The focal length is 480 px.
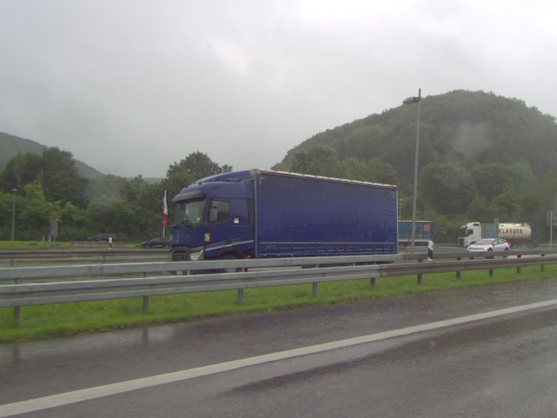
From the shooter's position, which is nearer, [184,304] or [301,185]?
[184,304]

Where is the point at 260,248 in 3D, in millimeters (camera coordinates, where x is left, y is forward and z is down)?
(652, 17599, 1376)

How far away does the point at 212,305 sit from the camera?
9.14m

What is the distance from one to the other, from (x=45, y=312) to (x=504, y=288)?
11030 millimetres

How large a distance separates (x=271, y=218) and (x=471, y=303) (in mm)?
9233

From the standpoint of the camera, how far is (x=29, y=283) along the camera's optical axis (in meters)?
7.17

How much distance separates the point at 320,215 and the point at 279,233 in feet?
7.28

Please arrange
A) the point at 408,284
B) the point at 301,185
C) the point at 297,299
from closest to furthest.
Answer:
the point at 297,299 < the point at 408,284 < the point at 301,185

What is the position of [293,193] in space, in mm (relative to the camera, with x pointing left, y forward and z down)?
(-577, 18691, -556)

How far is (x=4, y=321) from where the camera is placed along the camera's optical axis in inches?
287

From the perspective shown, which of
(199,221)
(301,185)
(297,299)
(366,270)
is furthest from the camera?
(301,185)

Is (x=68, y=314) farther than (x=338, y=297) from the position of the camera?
No

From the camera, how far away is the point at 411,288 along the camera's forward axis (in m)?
12.0

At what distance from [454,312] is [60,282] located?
6.75 meters

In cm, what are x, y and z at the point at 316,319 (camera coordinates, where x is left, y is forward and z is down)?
(-152, 1900, 426)

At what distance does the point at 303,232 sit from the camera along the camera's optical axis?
18.9 meters

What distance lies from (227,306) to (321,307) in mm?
2172

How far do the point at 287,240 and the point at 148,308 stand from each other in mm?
9027

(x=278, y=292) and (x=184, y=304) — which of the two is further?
(x=278, y=292)

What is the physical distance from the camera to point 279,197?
18.3 m

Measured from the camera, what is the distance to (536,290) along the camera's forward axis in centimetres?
1222

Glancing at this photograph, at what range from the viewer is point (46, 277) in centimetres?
740

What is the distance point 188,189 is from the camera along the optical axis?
57.4 feet
